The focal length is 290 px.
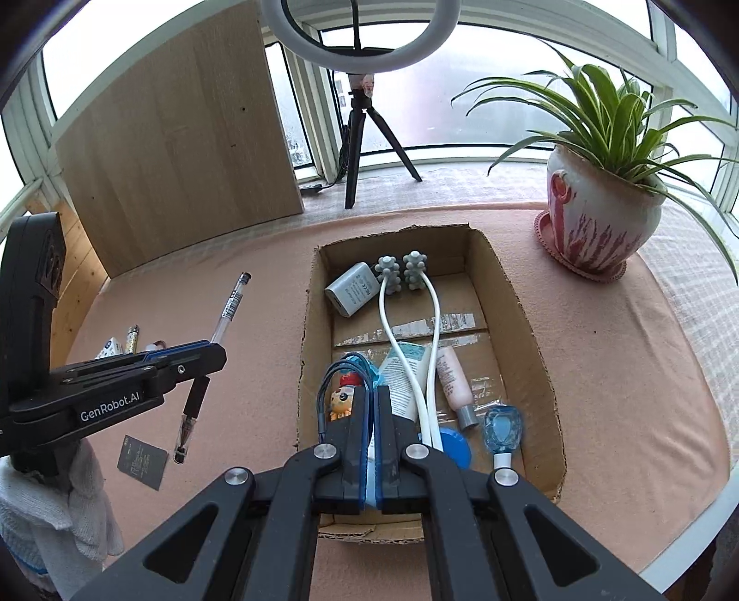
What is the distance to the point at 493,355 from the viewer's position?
0.817 ft

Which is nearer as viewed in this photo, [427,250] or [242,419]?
[242,419]

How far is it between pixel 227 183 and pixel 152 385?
0.428 metres

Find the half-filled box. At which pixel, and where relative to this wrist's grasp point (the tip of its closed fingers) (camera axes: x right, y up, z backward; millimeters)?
(527,334), offset (118, 26, -65)

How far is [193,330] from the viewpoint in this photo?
13.11 inches

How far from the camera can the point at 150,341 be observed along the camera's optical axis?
33.6cm

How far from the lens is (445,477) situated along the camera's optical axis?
0.066 m

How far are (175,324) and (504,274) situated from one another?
0.420 metres

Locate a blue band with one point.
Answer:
[340, 375]

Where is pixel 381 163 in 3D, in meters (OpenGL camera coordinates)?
(0.022, 0.316, -0.510)

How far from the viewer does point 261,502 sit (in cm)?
6.1

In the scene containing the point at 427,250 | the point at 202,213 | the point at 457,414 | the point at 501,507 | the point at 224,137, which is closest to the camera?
the point at 501,507

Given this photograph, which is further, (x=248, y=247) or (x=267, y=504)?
(x=248, y=247)

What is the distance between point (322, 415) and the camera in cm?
20.9

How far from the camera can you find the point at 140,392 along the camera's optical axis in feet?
0.298

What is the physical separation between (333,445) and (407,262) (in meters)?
0.222

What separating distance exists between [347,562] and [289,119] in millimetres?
663

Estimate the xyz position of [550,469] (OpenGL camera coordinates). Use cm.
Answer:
(12.1, -10.0, -14.5)

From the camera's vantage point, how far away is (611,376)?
0.694 feet
